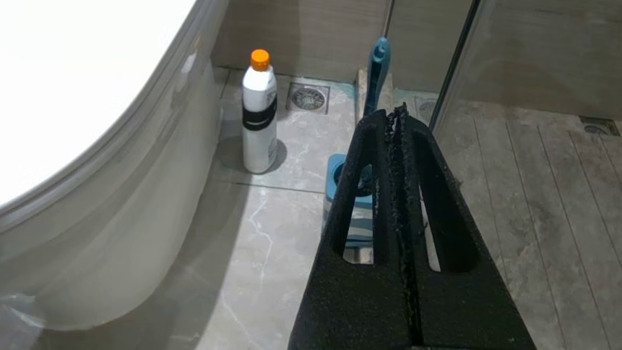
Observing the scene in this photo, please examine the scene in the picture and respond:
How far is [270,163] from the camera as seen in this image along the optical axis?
88.8 centimetres

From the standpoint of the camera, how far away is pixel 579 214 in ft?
2.707

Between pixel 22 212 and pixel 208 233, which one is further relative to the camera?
pixel 208 233

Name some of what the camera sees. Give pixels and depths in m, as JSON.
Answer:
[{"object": "orange cap", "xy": [261, 61], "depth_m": 0.735}]

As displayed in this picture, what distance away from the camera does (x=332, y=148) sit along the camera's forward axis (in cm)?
95.9

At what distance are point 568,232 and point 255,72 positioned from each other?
60.8cm

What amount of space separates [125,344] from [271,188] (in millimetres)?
348

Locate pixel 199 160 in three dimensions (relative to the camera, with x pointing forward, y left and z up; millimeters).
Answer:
(830, 195, 28)

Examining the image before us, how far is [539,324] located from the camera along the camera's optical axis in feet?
2.278

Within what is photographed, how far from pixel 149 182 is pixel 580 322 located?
0.662m

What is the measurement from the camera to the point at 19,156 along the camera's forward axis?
401mm

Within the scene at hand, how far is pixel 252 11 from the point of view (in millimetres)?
979

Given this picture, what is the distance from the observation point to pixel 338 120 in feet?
3.304

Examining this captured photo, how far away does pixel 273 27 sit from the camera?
39.51 inches

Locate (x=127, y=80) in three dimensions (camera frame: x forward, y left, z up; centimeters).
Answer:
(47.2, 18.3, 9.5)

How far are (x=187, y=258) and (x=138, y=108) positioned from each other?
1.228 ft

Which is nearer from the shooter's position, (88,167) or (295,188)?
(88,167)
